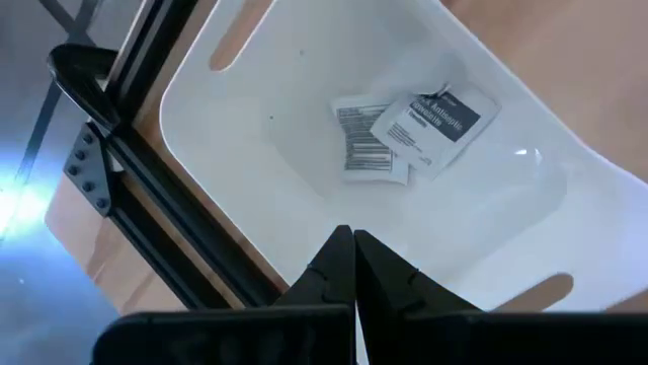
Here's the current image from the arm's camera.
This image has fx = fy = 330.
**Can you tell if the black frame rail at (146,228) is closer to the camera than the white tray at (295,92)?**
nope

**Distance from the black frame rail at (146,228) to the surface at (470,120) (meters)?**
It comes to 0.269 meters.

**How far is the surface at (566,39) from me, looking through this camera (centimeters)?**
It's roughly 16.6 centimeters from the lens.

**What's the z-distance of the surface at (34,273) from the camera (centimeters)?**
Looks like 143.8 centimeters.

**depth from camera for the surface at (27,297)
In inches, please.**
That's 59.8 inches.

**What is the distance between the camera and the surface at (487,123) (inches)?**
Roughly 7.3 inches.

